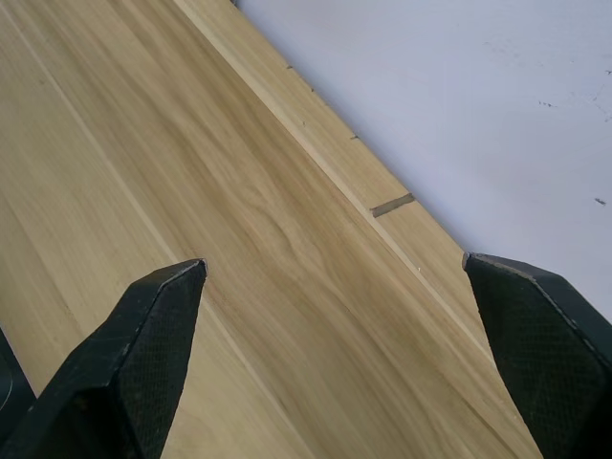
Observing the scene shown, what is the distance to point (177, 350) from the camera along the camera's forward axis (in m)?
0.079

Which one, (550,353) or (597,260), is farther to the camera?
(597,260)

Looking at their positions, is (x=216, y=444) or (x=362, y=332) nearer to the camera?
(x=216, y=444)

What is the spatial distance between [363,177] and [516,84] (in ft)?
0.427

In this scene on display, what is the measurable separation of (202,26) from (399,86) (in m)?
0.203

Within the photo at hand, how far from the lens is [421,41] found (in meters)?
0.272

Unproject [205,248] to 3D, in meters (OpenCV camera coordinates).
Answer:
(-0.067, 0.014, 0.256)

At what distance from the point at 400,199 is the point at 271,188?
11.3 cm

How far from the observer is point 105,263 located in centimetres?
23.6

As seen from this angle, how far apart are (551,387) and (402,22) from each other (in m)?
0.280

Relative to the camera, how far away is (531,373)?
2.85 inches

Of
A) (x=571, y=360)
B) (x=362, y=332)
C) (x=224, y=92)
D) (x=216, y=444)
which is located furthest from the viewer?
(x=224, y=92)

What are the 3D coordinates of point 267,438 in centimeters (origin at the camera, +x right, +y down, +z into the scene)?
(-2.0, 11.9, 21.1)

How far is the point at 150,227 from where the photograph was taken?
0.254 m

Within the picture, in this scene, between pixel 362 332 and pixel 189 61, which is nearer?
pixel 362 332

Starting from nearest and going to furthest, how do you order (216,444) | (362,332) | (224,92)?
1. (216,444)
2. (362,332)
3. (224,92)

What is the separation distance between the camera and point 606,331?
0.062 meters

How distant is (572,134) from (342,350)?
19.4 cm

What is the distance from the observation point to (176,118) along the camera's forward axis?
0.995 ft

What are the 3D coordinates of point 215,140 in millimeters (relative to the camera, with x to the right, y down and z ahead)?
(-70, -70, 302)

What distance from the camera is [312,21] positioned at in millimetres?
348

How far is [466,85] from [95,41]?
1.008 ft

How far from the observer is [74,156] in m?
0.266
